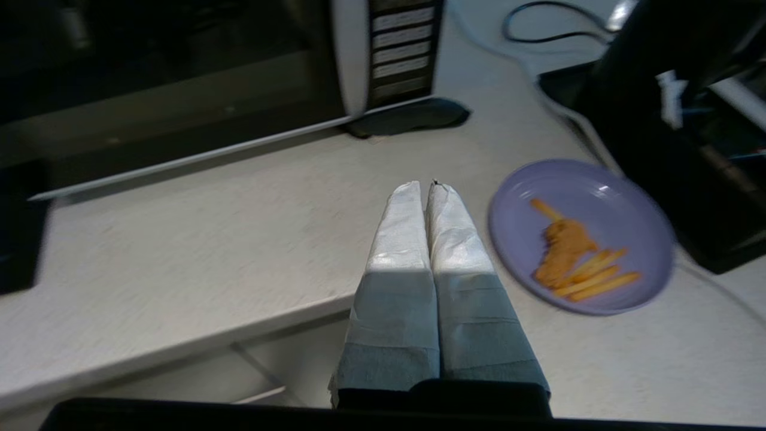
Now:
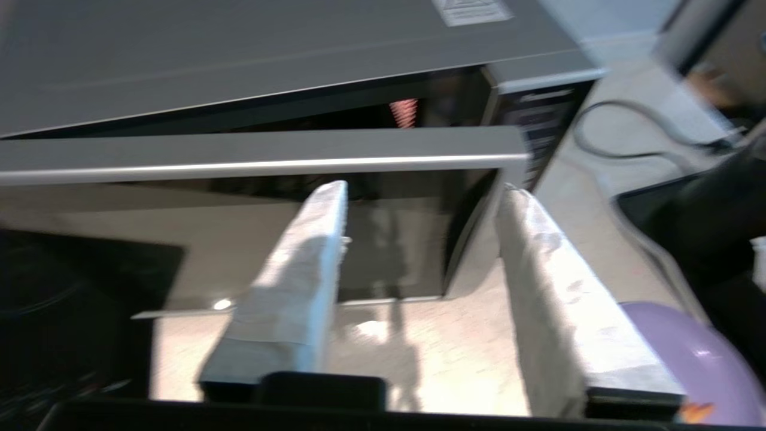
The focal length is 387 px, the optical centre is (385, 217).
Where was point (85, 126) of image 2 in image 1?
out of view
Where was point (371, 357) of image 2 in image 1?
[265, 223]
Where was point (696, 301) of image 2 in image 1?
[609, 161]
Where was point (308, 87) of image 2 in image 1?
out of view
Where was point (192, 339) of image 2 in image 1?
[82, 218]
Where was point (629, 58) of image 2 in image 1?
out of view
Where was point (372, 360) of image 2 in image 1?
[266, 225]
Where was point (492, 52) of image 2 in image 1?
out of view
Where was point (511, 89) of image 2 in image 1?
out of view
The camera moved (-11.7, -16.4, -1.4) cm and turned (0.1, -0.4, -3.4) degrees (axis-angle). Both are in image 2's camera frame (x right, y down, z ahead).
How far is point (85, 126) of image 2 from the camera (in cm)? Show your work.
In image 1: out of view, so can't triangulate
Estimated depth ≈ 29.1 cm
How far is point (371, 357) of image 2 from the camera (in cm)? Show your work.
In image 1: (265, 223)
Lens distortion: small
Corrected for the turn = (265, 223) rotated by (-0.1, 0.4, 3.4) degrees = (268, 217)
Shift in y = 217 - 357 = -140 px
Pixels from centre = 217 - 217 = 0 px
Depth = (focal length * move down - pixels from centre * move ahead) / shift = (387 * (-16.4) - 0 * (-1.4)) / (-140) = (-6346.8 - 0) / (-140) = -6346.8 / (-140) = 45.3 cm
